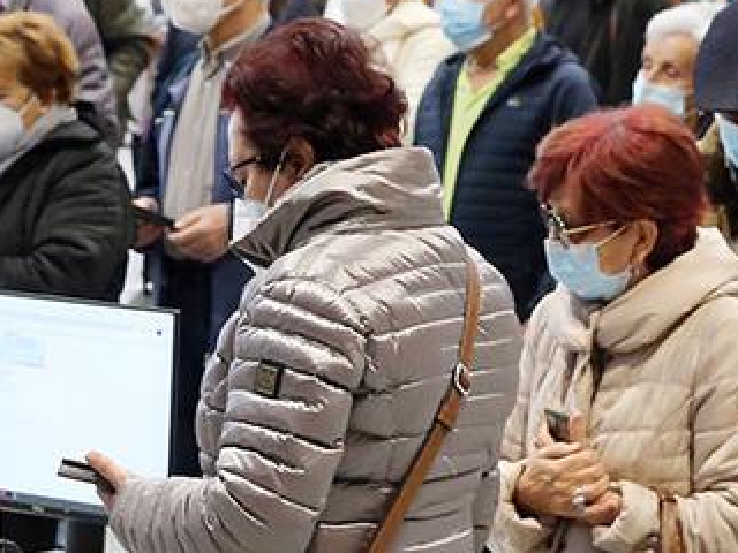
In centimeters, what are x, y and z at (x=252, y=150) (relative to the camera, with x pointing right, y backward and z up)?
(-13, -367, 14)

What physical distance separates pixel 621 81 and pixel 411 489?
16.3ft

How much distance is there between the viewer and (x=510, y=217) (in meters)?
6.52

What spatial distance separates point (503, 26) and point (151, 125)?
355cm

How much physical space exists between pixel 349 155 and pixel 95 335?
98cm

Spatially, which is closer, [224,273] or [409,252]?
[409,252]

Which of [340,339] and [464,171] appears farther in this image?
[464,171]

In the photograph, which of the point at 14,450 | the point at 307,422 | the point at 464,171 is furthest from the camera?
the point at 464,171

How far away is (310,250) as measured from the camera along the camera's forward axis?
3548 millimetres

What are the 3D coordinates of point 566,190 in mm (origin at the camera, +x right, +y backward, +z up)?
(240, -4057, 105)

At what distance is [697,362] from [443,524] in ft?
1.79

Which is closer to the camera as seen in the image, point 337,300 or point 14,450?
point 337,300

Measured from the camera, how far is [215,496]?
349cm

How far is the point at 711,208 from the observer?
189 inches

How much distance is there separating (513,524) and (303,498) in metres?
0.62

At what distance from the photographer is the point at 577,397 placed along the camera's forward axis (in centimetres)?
414

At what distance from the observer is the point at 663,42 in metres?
6.01

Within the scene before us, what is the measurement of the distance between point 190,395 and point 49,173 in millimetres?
1463

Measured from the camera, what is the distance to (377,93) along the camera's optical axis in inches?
143

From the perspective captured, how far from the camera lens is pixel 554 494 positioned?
13.0ft

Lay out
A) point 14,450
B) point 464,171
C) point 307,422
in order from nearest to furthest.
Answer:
point 307,422 < point 14,450 < point 464,171

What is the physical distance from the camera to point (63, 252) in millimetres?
5905

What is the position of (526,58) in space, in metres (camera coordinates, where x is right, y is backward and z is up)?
(0.31, -6.58, 0.43)
